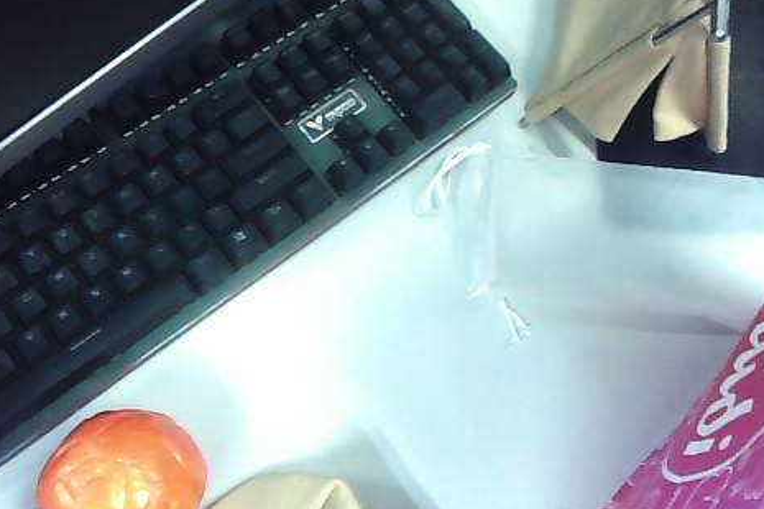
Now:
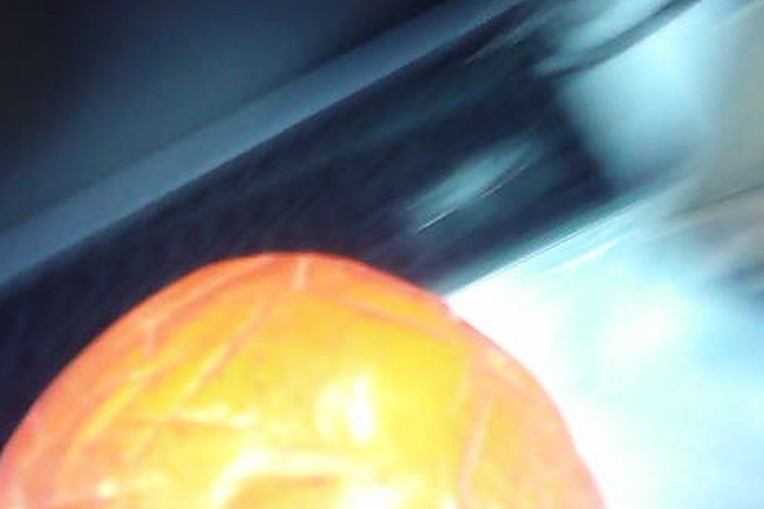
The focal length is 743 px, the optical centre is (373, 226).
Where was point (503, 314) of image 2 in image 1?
[422, 215]
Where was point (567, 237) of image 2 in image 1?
[475, 127]
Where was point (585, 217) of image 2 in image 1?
[489, 103]
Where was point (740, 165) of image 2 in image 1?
[628, 19]
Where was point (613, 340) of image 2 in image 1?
[535, 220]
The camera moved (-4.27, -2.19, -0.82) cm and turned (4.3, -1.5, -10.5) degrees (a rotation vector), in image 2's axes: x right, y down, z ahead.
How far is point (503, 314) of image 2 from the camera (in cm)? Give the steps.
In image 1: (422, 215)
Lens distortion: small
Without the rotation = (422, 215) rotated by (-4.3, 1.5, 10.5) degrees = (438, 281)
Parallax in x = 438 - 503 = -65 px
Pixels from centre = 438 - 373 = 65 px
Depth = (focal length · move right - pixels from centre · move ahead) / parallax = (743 · (-4.27) - 65 · (-0.82)) / (-65) = (-3172.61 - (-53.3)) / (-65) = -3119.31 / (-65) = 48.0 cm
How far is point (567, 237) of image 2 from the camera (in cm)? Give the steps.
In image 1: (475, 127)
Lens distortion: small
Without the rotation = (475, 127) rotated by (-4.3, 1.5, 10.5) degrees = (505, 205)
Parallax in x = 505 - 567 = -62 px
Pixels from centre = 505 - 373 = 132 px
Depth = (focal length · move right - pixels from centre · move ahead) / parallax = (743 · (-4.27) - 132 · (-0.82)) / (-62) = (-3172.61 - (-108.24)) / (-62) = -3064.37 / (-62) = 49.4 cm
